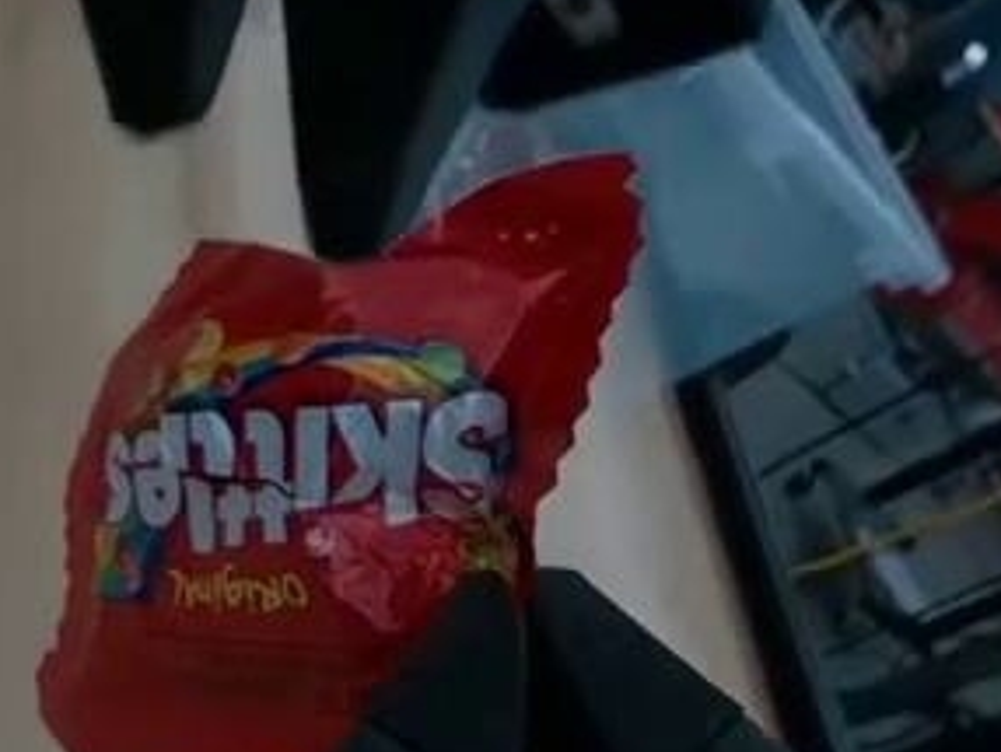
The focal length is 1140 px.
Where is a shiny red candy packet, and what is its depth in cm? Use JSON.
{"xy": [344, 400], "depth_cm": 10.8}
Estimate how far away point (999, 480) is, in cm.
334.9
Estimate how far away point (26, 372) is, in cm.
26.6
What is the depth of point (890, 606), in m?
3.096
